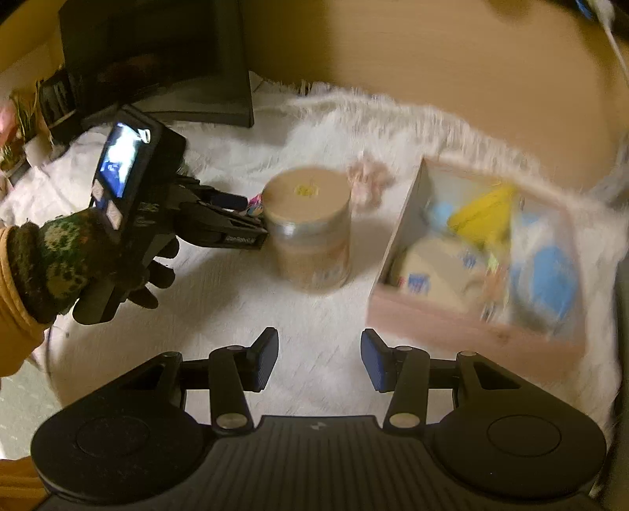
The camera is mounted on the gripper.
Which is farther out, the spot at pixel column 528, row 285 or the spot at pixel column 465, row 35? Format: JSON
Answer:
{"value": "spot at pixel column 465, row 35"}
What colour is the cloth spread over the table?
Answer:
The cloth is white.
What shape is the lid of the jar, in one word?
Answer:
Round
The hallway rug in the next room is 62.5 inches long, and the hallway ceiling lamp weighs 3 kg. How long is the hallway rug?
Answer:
The hallway rug is 62.5 inches long.
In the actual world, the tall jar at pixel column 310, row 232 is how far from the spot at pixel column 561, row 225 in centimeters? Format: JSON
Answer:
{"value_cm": 30}
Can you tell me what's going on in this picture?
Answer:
A gloved hand holds a black gripper device with a lit screen up to a jar on a cloth-covered table, next to an open box of assorted items, with another black gripper in the foreground.
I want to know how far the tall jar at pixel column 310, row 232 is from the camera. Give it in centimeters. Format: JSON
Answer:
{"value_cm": 23}
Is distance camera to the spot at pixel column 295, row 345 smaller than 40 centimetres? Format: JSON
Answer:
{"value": true}
